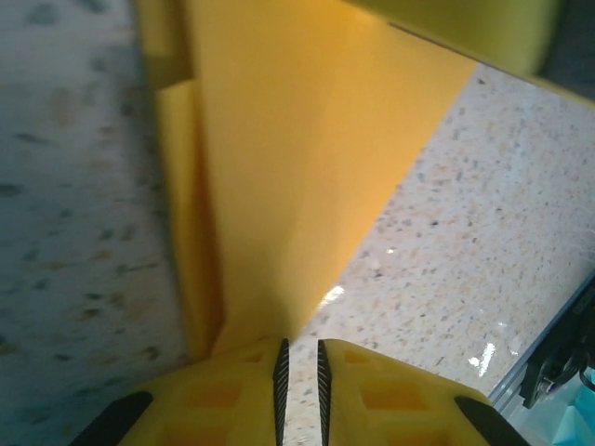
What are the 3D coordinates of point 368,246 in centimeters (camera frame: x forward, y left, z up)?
(10.5, -2.1, -0.7)

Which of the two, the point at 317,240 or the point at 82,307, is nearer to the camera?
the point at 82,307

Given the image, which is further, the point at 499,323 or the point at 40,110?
the point at 499,323

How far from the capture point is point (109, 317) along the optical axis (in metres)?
0.064

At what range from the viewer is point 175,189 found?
62 mm

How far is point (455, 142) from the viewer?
0.116 meters

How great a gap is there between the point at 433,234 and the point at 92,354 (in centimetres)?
10.7

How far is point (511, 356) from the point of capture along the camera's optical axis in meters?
0.260

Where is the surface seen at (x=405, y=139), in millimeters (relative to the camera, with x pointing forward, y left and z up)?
(98, -29, 22)

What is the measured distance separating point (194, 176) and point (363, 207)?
0.049 metres

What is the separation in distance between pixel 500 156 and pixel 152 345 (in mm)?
137

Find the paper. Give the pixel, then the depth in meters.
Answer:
[297, 167], 0.076 meters

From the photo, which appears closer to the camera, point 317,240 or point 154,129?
point 154,129

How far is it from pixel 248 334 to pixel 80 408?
0.035 meters

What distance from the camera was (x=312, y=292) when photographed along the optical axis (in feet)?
0.314

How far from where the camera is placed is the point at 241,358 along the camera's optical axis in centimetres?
7.7

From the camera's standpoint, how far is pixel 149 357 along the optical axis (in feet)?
0.235

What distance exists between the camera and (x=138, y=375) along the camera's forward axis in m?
0.072
